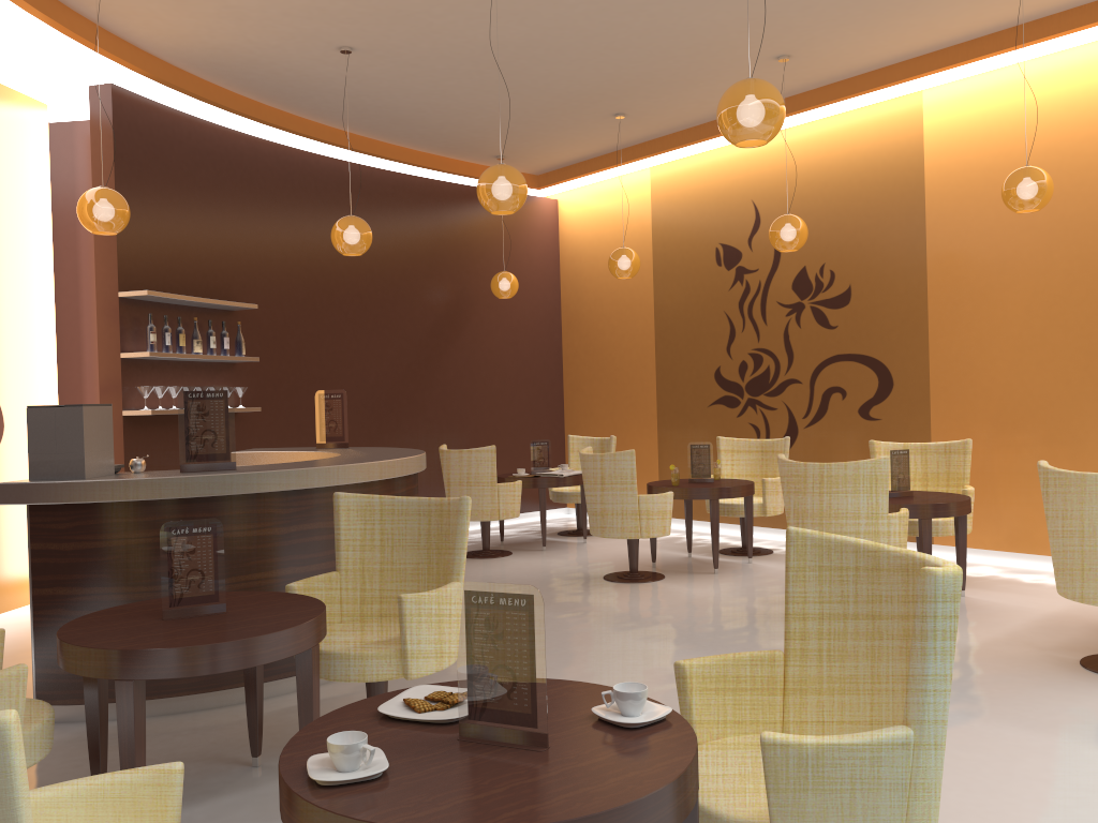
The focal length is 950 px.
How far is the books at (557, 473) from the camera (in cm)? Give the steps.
Edge pixels: (534, 475), (582, 472)
Physical span ≈ 45.3 cm
Span in the image = √((582 - 534)² + (475 - 472)²) = 48 px
Distance = focal length · physical span / span in the image = 950 · 45.3 / 48 = 896.6 cm
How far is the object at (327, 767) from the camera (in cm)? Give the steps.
Edge pixels: (307, 767), (384, 753)
Physical span ≈ 15.4 cm
Span in the image = √((384 - 307)² + (767 - 753)²) = 78 px
Distance = focal length · physical span / span in the image = 950 · 15.4 / 78 = 187.6 cm
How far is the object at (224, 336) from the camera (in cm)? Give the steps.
Edge pixels: (225, 321), (225, 356)
Physical span ≈ 28.7 cm
Span in the image = 356 - 321 = 35 px
Distance = focal length · physical span / span in the image = 950 · 28.7 / 35 = 779.0 cm
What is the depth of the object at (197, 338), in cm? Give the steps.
Edge pixels: (196, 317), (195, 354)
Physical span ≈ 29.6 cm
Span in the image = √((196 - 195)² + (354 - 317)²) = 37 px
Distance = focal length · physical span / span in the image = 950 · 29.6 / 37 = 760.0 cm
